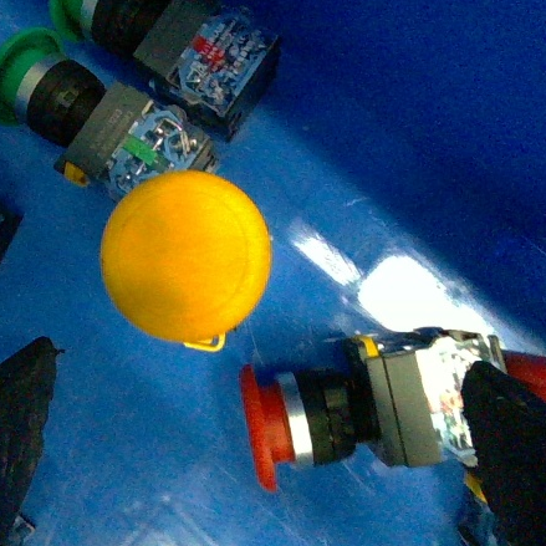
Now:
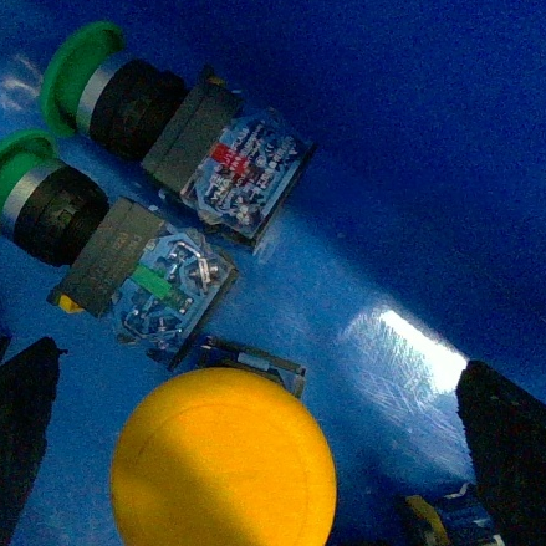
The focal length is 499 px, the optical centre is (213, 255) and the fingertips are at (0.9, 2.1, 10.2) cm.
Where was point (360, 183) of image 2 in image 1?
[324, 82]
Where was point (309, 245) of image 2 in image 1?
[278, 136]
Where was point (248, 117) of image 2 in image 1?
[223, 15]
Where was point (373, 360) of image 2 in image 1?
[330, 234]
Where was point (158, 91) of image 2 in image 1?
out of view
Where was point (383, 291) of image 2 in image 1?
[341, 175]
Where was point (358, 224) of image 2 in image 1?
[322, 118]
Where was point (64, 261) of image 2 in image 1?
[68, 140]
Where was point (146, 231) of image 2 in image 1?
[137, 108]
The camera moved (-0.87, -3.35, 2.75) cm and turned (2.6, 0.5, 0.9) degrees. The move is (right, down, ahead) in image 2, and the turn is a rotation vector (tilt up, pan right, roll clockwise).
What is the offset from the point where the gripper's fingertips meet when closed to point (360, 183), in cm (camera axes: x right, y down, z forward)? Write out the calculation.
In image 1: (324, 82)
Lens distortion: small
Corrected for the turn = (324, 82) rotated by (-2.6, -0.5, -0.9) degrees = (315, 106)
Shift in y = 106 - 183 = -77 px
Pixels from centre = 106 - 255 = -149 px
Depth = (focal length * move down - pixels from centre * move ahead) / shift = (499 * (-3.35) - (-149) * 2.75) / (-77) = (-1671.65 - (-409.75)) / (-77) = -1261.9 / (-77) = 16.4 cm
Right of the camera = (x - centre x) * depth / focal length = (360 - 213) * 16.4 / 499 = 4.8 cm
Down from the camera = (y - centre y) * depth / focal length = (183 - 255) * 16.4 / 499 = -2.4 cm
Offset = (right, down, depth) - fingertips = (4.8, -2.4, 16.4) - (0.9, 2.1, 10.2) = (3.9, -4.5, 6.2) cm
Would the fingertips close on that exact spot? no
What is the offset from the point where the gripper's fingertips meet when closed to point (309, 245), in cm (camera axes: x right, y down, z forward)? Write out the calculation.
In image 1: (278, 136)
Lens distortion: small
Corrected for the turn = (278, 136) rotated by (-2.6, -0.5, -0.9) degrees = (271, 159)
Shift in y = 159 - 245 = -86 px
Pixels from centre = 159 - 255 = -96 px
Depth = (focal length * move down - pixels from centre * move ahead) / shift = (499 * (-3.35) - (-96) * 2.75) / (-86) = (-1671.65 - (-264)) / (-86) = -1407.65 / (-86) = 16.4 cm
Right of the camera = (x - centre x) * depth / focal length = (309 - 213) * 16.4 / 499 = 3.2 cm
Down from the camera = (y - centre y) * depth / focal length = (245 - 255) * 16.4 / 499 = -0.3 cm
Offset = (right, down, depth) - fingertips = (3.2, -0.3, 16.4) - (0.9, 2.1, 10.2) = (2.3, -2.4, 6.2) cm
Would the fingertips close on that exact spot? no
